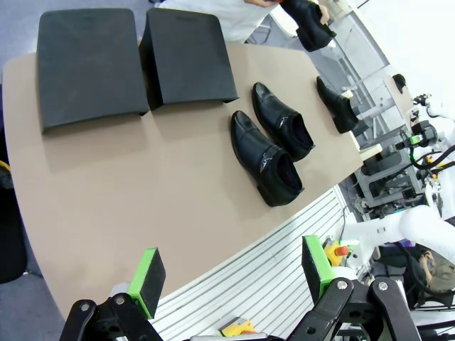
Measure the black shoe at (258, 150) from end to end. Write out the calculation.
Physical size ≈ 26.8 cm
Edge pixels: (234, 113), (291, 200)
Size in the image = √((291 − 234)² + (200 − 113)²) = 104 px
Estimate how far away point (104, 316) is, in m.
0.087
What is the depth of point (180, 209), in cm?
52.8
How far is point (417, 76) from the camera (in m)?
2.496
